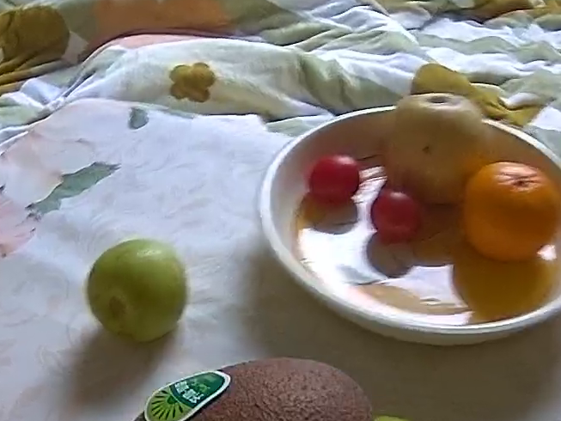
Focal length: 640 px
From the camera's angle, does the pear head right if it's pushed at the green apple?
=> No.
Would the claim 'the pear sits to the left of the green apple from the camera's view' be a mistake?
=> Yes.
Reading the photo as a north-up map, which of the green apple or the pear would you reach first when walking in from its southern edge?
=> The green apple.
